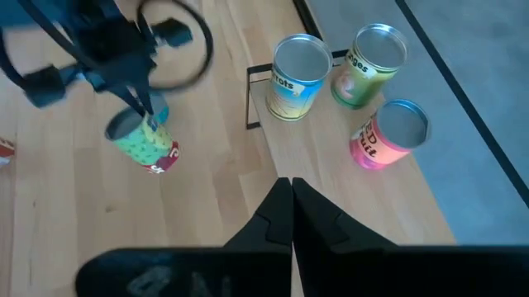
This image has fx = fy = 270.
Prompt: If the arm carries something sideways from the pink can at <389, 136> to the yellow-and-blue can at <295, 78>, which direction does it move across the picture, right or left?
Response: left

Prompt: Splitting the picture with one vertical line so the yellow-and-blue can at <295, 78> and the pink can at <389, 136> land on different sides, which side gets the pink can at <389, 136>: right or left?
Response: right

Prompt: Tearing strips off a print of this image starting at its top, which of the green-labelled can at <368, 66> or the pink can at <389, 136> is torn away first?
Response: the green-labelled can

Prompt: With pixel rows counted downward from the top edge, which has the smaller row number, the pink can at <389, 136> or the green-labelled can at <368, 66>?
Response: the green-labelled can

